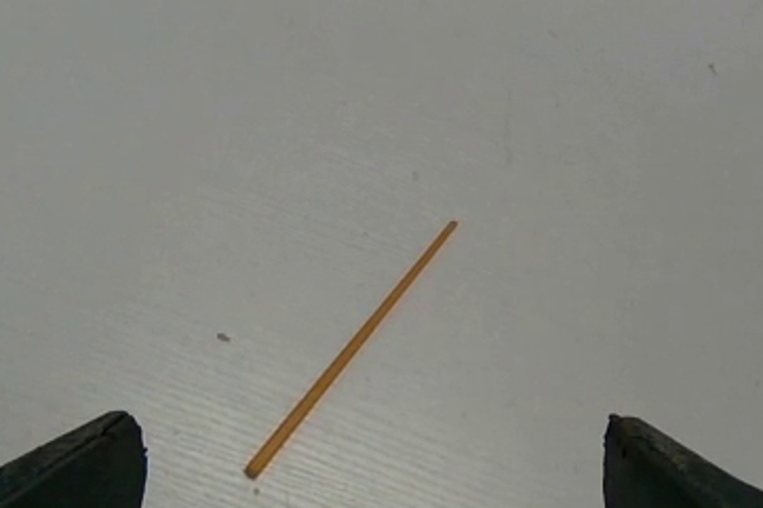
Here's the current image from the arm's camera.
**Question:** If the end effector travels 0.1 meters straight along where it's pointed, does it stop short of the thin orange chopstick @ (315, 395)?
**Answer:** yep

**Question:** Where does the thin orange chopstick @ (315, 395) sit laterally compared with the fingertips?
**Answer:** left by 3.8 centimeters

